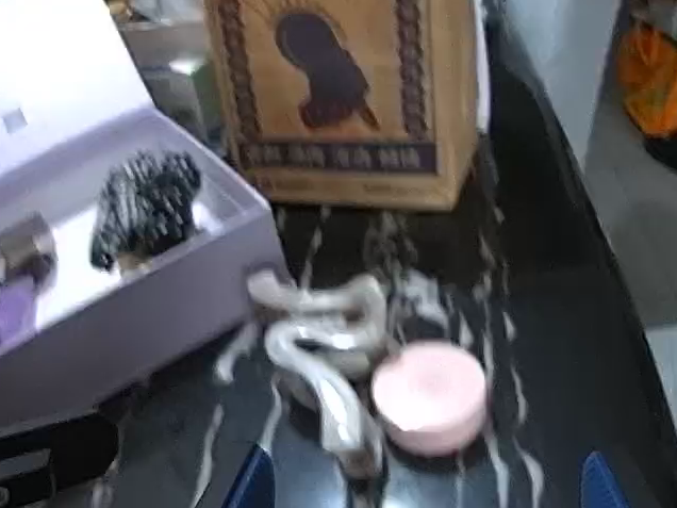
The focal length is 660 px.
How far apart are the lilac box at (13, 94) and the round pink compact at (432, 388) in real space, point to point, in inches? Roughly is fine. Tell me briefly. Around 17 inches, point to point.
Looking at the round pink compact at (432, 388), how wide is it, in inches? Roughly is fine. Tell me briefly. About 2 inches across.
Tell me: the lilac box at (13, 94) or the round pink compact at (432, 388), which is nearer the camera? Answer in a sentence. The round pink compact is closer.
